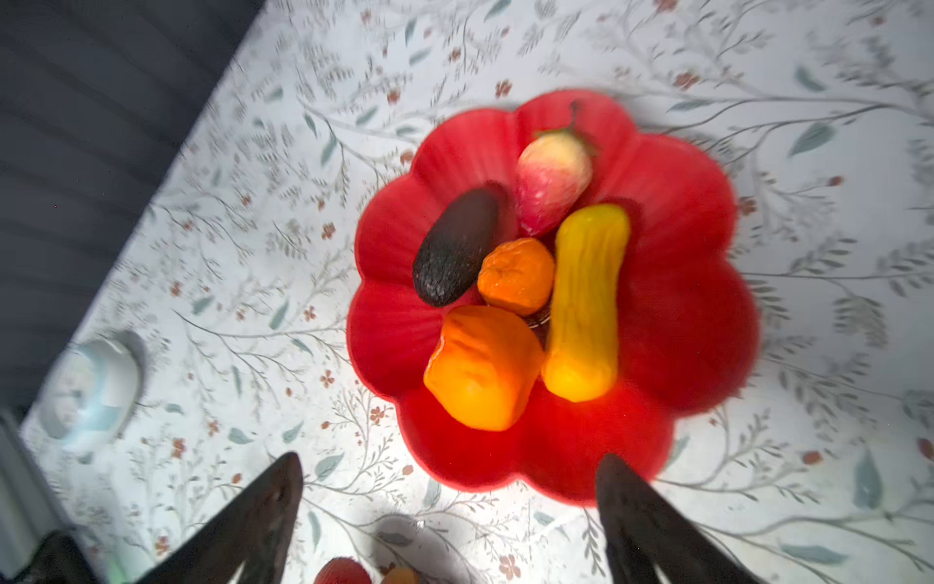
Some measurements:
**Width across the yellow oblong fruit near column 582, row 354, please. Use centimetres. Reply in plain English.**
For the yellow oblong fruit near column 582, row 354, the width is 4.0 cm.

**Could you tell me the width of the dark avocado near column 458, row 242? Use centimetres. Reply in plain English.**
To fit around the dark avocado near column 458, row 242, the fingers should spread 4.3 cm.

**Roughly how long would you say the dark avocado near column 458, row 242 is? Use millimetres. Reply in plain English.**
The physical length of the dark avocado near column 458, row 242 comes to roughly 93 mm.

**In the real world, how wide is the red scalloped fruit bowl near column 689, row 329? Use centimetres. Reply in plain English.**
Measured across, the red scalloped fruit bowl near column 689, row 329 comes to 23.9 cm.

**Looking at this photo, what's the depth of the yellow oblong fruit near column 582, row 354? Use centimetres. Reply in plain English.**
From the lens, the yellow oblong fruit near column 582, row 354 is about 19.5 cm away.

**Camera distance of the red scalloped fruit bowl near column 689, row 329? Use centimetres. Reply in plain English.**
The distance between the lens and the red scalloped fruit bowl near column 689, row 329 is 19.0 cm.

